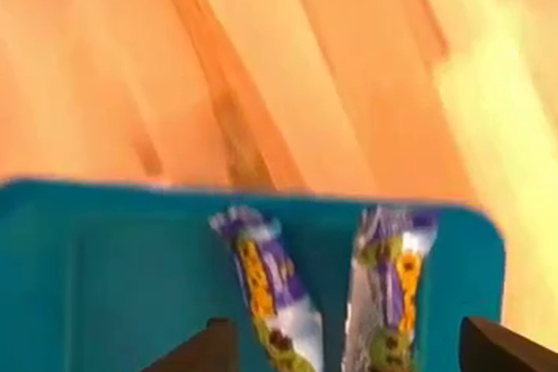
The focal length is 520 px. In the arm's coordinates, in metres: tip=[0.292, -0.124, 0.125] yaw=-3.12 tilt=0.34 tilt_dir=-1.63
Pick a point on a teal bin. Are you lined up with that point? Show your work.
Teal bin: at (102, 268)
Where the gripper would land: (326, 291)
Error right in the picture ≈ -0.104 m
Error up in the picture ≈ 0.011 m
Picture right, in the arm's axes = (cos(yaw), sin(yaw)) = (cos(-3.12), sin(-3.12)) = (-1.000, -0.022)
Picture up, in the arm's axes = (-sin(yaw), cos(yaw)) = (0.022, -1.000)
Move = error right × picture right + error up × picture up = -0.104 × (-1.000, -0.022) + 0.011 × (0.022, -1.000) = (0.104, -0.009) m
Goal = tip + move = (0.292, -0.124) + (0.104, -0.009) = (0.396, -0.133) m
Distance to move = √(0.104² + (-0.009)²) = 0.104 m
Lined up (within 0.02 m)? 0.104 ≥ 0.02, so no
